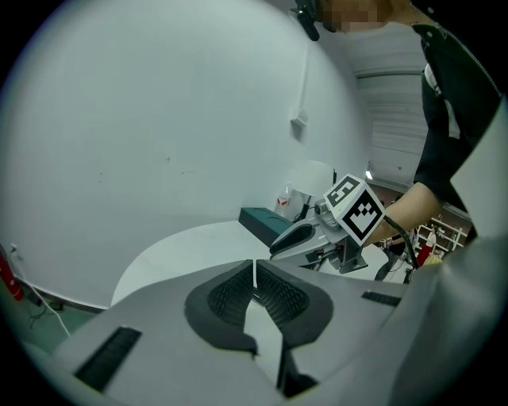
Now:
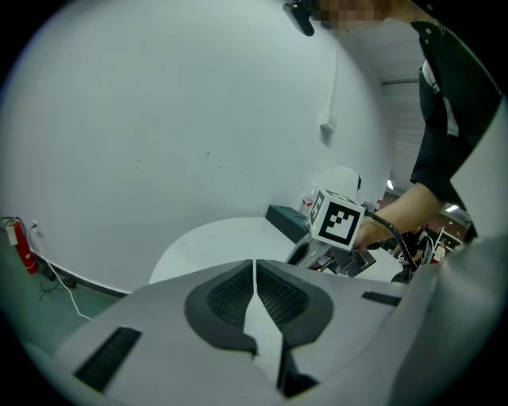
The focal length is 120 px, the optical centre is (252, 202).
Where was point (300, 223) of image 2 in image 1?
[272, 224]
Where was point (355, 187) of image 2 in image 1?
[331, 181]
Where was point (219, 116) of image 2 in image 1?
[179, 120]
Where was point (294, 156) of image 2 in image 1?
[264, 155]
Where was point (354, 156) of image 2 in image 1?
[328, 150]
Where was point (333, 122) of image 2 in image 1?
[304, 116]
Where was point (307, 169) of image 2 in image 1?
[279, 167]
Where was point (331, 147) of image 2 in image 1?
[303, 142]
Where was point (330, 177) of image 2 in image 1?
[303, 173]
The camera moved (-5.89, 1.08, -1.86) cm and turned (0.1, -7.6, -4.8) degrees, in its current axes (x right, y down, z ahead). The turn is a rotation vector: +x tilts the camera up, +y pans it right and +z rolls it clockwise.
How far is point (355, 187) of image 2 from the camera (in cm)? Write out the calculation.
Match in image 1: (331, 181)
Lens distortion: too large to triangulate
Estimated depth ≈ 49.7 cm
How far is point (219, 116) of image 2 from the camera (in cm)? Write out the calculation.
Match in image 1: (179, 120)
Lens distortion: too large to triangulate
Estimated depth ≈ 36.3 cm
